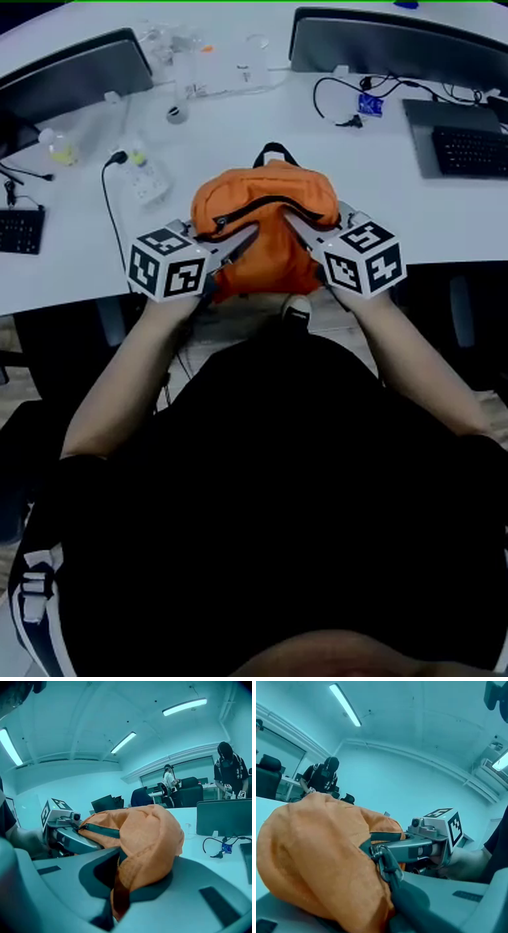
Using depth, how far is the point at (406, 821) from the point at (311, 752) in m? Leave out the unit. 3.50
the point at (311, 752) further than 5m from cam no
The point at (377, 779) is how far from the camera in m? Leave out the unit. 2.46
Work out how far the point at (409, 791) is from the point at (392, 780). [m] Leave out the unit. 0.52
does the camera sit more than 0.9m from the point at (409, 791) yes
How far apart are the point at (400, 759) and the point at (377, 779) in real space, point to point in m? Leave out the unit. 0.84
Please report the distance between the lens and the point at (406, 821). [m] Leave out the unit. 2.14
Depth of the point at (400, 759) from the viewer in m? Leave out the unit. 2.50
